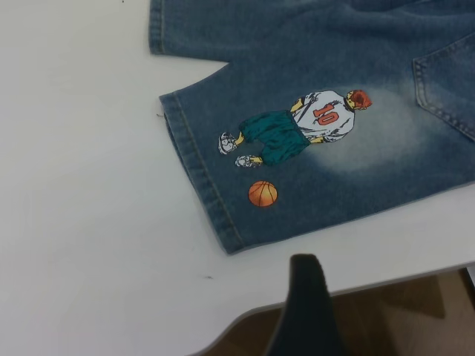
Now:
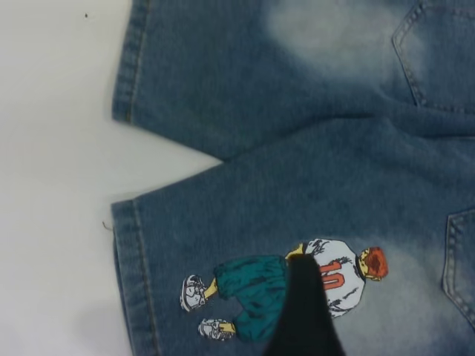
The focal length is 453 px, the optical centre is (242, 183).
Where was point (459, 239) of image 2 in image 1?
[425, 71]
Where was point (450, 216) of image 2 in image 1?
[414, 59]
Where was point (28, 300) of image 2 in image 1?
[117, 162]
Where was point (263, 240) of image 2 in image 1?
[271, 103]
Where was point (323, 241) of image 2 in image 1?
[316, 93]
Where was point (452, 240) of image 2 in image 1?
[419, 72]
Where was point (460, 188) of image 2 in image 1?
[418, 38]
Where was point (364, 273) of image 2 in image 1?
[352, 107]
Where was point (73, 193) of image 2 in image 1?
[133, 100]
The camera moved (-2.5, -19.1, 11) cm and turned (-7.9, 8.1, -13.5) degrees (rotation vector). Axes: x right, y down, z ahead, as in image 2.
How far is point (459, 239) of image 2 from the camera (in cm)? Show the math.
Same point in image 1: (425, 71)
Lens distortion: small
Corrected for the turn = (425, 71) rotated by (7.9, -8.1, 13.5) degrees = (387, 49)
Shift in y = 49 - 239 = -190 px
Pixels from centre = 49 - 183 = -134 px
Depth = (focal length * move down - pixels from centre * move ahead) / shift = (453 * (-19.1) - (-134) * 11) / (-190) = (-8652.3 - (-1474)) / (-190) = -7178.3 / (-190) = 37.8 cm
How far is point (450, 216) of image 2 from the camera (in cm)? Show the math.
Same point in image 1: (414, 59)
Lens distortion: small
Corrected for the turn = (414, 59) rotated by (7.9, -8.1, 13.5) degrees = (381, 34)
Shift in y = 34 - 216 = -182 px
Pixels from centre = 34 - 183 = -149 px
Depth = (focal length * move down - pixels from centre * move ahead) / shift = (453 * (-19.1) - (-149) * 11) / (-182) = (-8652.3 - (-1639)) / (-182) = -7013.3 / (-182) = 38.5 cm
